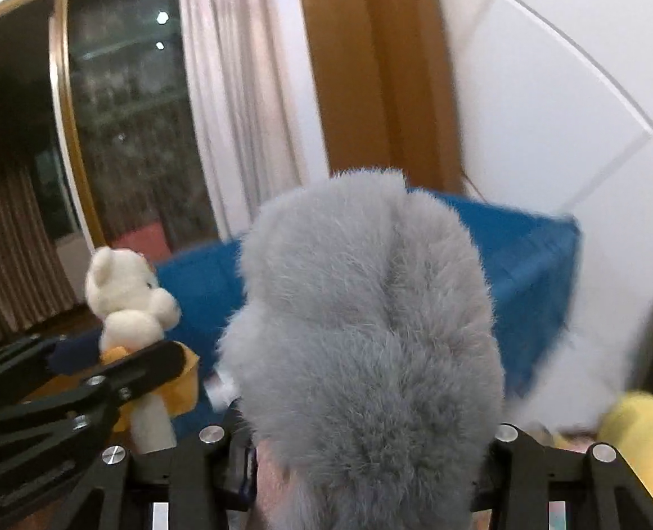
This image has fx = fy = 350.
Q: Tell me the distance from the viewpoint to the spot at pixel (481,496). Roughly is fine.
A: roughly 6 centimeters
Q: Tell me the distance from the viewpoint to the spot at pixel (513,16). Roughly is fine.
A: roughly 47 centimeters
Q: Tell me the distance from the viewpoint to the spot at pixel (243,366). Roughly is fine.
A: roughly 8 centimeters
Q: Tell me the distance from the viewpoint to the spot at pixel (431,327). Roughly is fine.
A: roughly 7 centimeters
Q: Tell me the distance from the viewpoint to the spot at pixel (70,174). Roughly is fine.
A: roughly 116 centimeters
